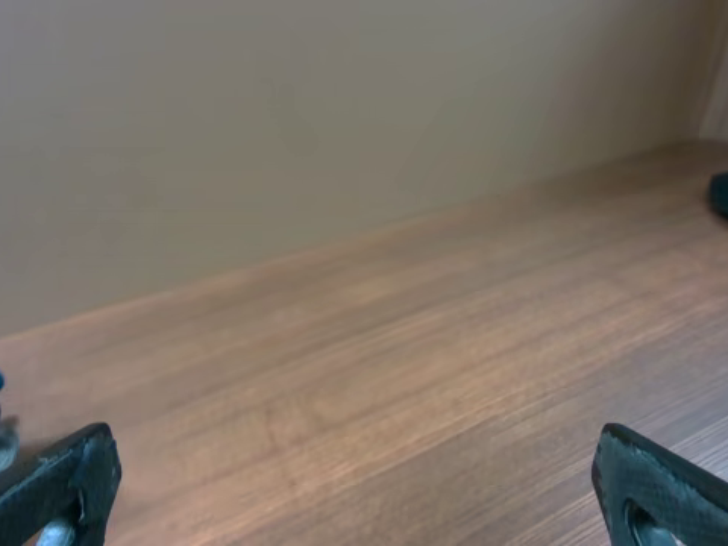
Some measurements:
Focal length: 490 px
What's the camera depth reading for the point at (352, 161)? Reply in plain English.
Looking through the camera, the point at (352, 161) is about 0.650 m away.

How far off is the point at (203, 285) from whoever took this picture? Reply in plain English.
Along the camera's viewing axis, the point at (203, 285) is 0.597 m out.

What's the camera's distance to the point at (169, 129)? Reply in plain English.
The scene depth at the point at (169, 129) is 0.539 m.

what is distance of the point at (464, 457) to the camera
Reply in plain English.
In camera coordinates, the point at (464, 457) has a depth of 0.324 m.

